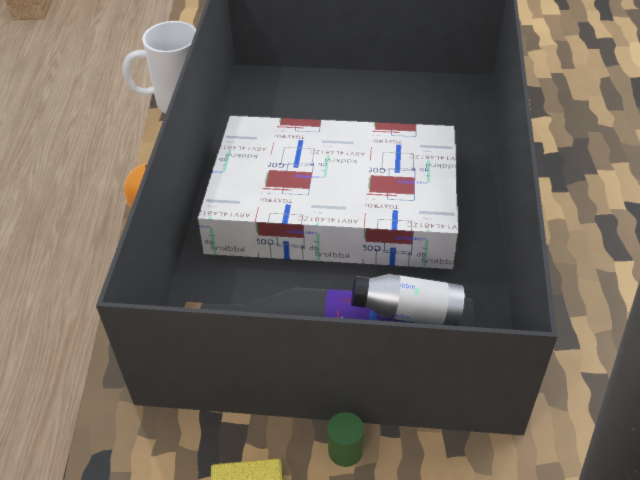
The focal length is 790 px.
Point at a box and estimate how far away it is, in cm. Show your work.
Location: (333, 192)
Edge pixels: (209, 182), (456, 197)
Apparent size = √((456 − 209)² + (197 − 182)²) = 247 px
Real size ≈ 29.2 cm
Depth = focal length × real size ÷ apparent size = 790 × 29.2 ÷ 247 = 93.4 cm
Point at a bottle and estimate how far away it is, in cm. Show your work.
Location: (410, 299)
Edge pixels: (352, 290), (462, 307)
Apparent size = √((462 − 352)² + (307 − 290)²) = 111 px
Real size ≈ 10.6 cm
Depth = focal length × real size ÷ apparent size = 790 × 10.6 ÷ 111 = 75.4 cm
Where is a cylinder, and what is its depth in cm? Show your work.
Location: (345, 439)
Edge pixels: (345, 412), (345, 466)
Apparent size = 466 − 412 = 54 px
Real size ≈ 5.4 cm
Depth = focal length × real size ÷ apparent size = 790 × 5.4 ÷ 54 = 79.0 cm
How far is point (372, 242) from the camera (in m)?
0.902
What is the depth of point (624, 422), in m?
0.285
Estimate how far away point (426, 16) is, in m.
1.125
